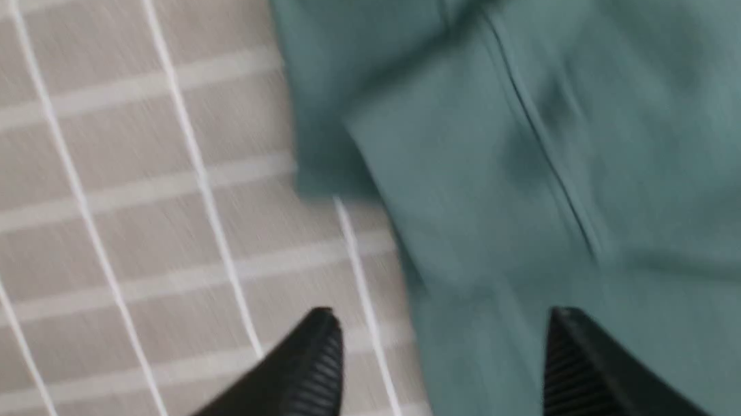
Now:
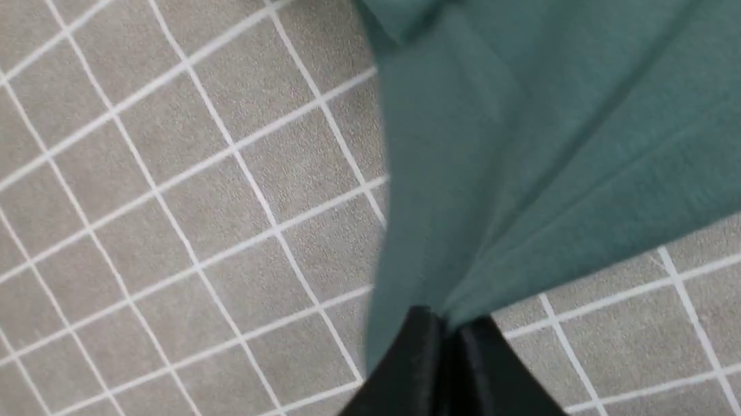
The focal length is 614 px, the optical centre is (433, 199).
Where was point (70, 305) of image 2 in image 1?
out of view
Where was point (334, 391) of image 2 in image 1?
out of view
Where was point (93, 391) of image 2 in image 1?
out of view
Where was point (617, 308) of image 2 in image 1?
out of view
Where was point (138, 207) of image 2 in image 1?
out of view
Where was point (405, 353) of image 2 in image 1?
on the gripper
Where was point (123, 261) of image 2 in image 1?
out of view
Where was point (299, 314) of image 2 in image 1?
out of view
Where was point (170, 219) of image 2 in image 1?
out of view
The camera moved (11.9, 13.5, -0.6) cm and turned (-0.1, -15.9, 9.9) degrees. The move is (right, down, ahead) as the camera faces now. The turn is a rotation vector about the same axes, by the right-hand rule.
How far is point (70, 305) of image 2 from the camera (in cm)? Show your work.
Same point in image 1: out of view, so can't triangulate
Estimated depth ≈ 31.3 cm
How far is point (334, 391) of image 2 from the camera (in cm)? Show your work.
Same point in image 1: out of view, so can't triangulate
Estimated depth ≈ 28.1 cm
